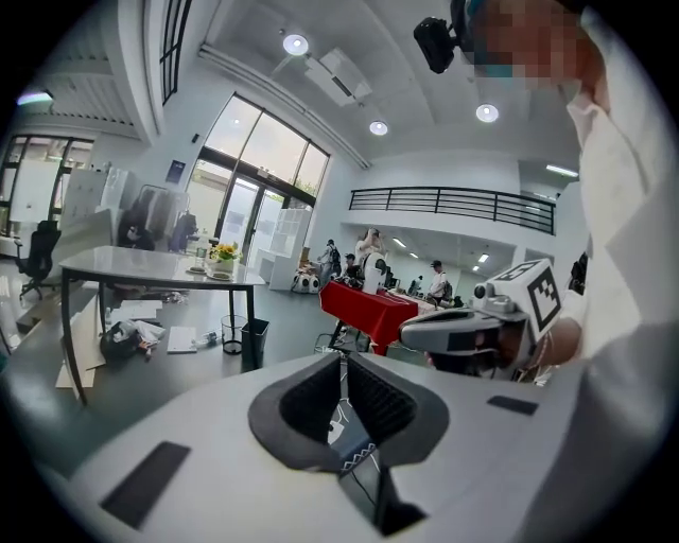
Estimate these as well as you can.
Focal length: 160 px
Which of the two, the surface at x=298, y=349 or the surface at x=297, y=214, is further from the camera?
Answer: surface at x=297, y=214
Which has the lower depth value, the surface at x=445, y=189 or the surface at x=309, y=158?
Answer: surface at x=445, y=189
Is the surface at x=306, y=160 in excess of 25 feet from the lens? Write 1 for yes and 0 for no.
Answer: 0
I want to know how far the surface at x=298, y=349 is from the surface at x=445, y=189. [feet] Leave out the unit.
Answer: 17
